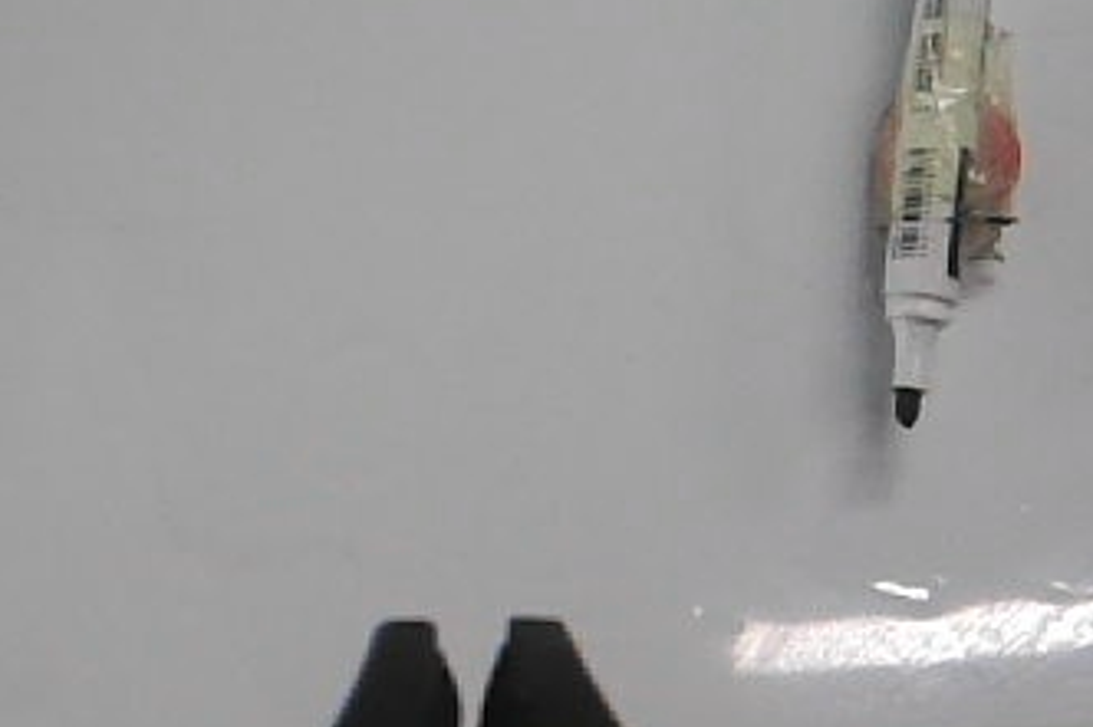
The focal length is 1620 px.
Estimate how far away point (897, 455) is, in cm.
33.9
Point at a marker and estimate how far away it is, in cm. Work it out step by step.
Location: (946, 44)
Edge pixels: (896, 110), (978, 118)
Apparent size = √((978 - 896)² + (118 - 110)²) = 82 px
Actual size ≈ 1.6 cm
Distance = focal length · actual size / apparent size = 1620 · 1.6 / 82 = 31.6 cm
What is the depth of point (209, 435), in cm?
35.3
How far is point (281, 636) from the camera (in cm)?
33.9
